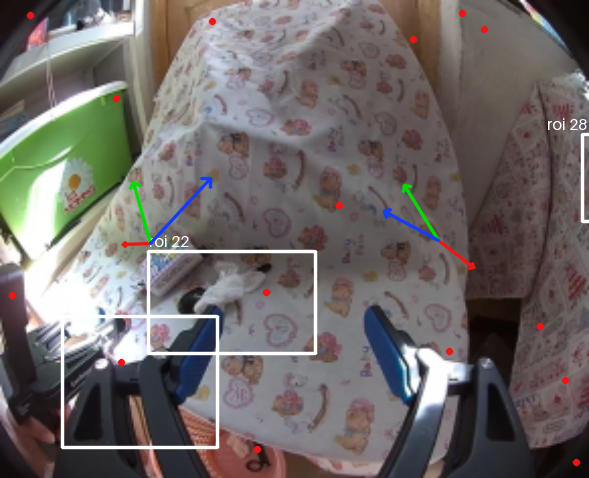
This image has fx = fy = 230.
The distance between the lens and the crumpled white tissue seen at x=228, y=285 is 8.6 in.
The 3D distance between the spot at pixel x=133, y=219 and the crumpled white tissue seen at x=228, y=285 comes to 8.7 in.
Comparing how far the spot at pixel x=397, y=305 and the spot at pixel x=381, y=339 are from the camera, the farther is the spot at pixel x=397, y=305.
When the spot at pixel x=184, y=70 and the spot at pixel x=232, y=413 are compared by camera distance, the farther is the spot at pixel x=184, y=70.
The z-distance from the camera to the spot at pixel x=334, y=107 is 9.2 in.
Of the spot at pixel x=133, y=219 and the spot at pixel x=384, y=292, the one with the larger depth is the spot at pixel x=133, y=219.
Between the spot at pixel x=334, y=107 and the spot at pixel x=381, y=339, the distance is 10.1 in.
